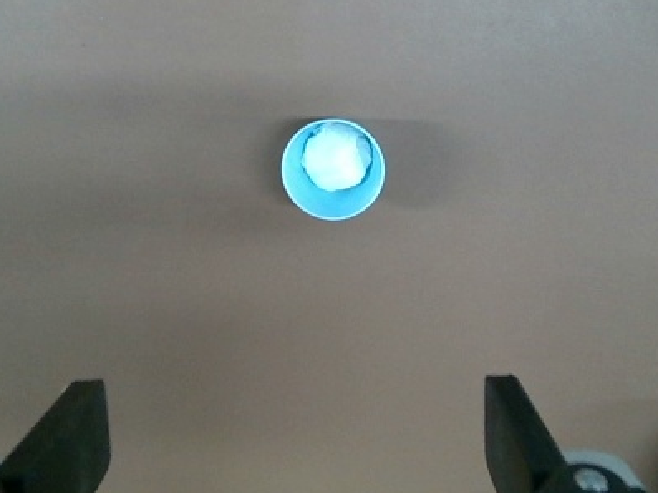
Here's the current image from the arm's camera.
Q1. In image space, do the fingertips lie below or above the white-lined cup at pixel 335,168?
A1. Below.

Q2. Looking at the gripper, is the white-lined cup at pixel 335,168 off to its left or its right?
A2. Right.

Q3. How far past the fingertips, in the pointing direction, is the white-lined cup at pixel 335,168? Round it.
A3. 37 cm.

